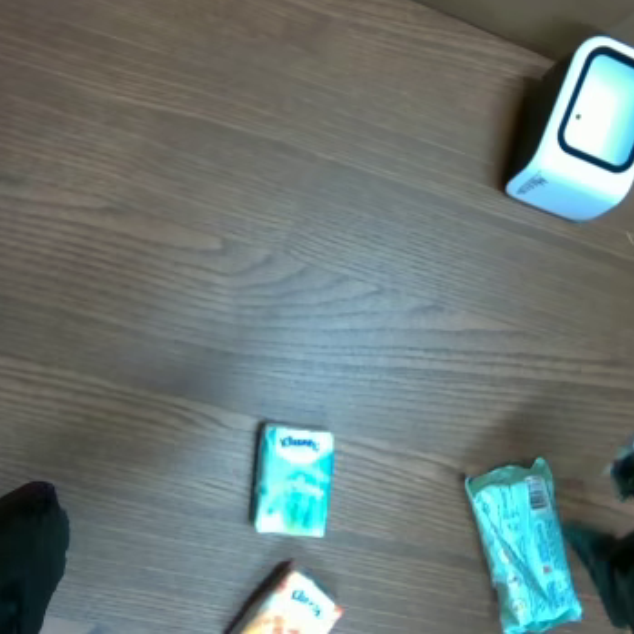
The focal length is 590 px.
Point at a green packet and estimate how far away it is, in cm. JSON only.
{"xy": [525, 547], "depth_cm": 45.4}
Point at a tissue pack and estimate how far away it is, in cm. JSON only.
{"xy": [295, 478], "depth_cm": 41.7}
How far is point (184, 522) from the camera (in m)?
0.423
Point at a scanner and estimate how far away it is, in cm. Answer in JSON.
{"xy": [593, 129], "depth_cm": 46.2}
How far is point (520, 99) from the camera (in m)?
0.530
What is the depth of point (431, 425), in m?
0.478
